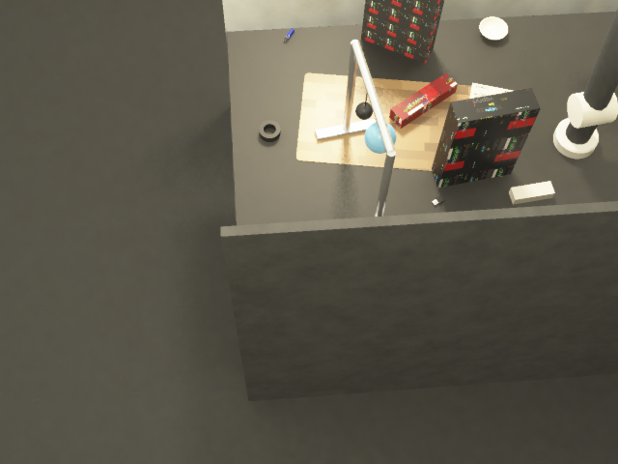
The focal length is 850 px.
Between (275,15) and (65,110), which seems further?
(65,110)

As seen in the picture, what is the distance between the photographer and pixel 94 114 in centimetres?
293.7

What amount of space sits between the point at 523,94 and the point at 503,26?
0.51 m

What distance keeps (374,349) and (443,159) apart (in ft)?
1.70

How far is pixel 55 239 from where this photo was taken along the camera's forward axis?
107.09 inches

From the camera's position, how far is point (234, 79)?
2249mm

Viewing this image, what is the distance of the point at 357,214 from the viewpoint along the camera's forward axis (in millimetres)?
2075

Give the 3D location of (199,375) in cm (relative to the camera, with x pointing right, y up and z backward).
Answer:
(-32.7, -42.8, -252.8)

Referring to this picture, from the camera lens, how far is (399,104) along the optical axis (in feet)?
7.14

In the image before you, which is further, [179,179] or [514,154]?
[179,179]

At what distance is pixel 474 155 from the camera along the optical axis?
2.00 meters

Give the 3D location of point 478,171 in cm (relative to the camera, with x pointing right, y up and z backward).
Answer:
(41.6, 14.8, -208.0)

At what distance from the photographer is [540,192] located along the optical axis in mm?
2084

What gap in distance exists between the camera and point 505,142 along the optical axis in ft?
6.49

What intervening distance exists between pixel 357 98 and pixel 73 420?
123.3cm

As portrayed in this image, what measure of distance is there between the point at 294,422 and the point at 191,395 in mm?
313

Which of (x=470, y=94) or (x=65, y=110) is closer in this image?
(x=470, y=94)
